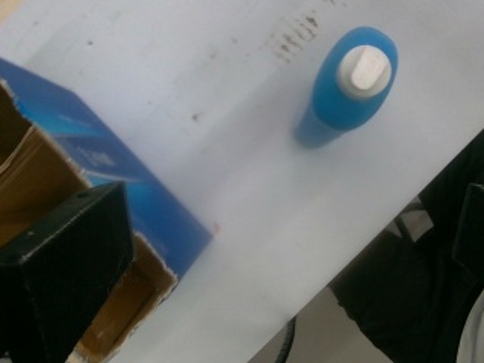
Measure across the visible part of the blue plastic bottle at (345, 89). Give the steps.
Physical span ≈ 4.7 cm
Edges: (318, 76), (379, 106)
Span in the image = √((379 - 318)² + (106 - 76)²) = 68 px
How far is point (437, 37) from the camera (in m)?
0.39
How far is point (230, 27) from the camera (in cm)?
39.2
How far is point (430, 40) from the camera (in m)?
0.39
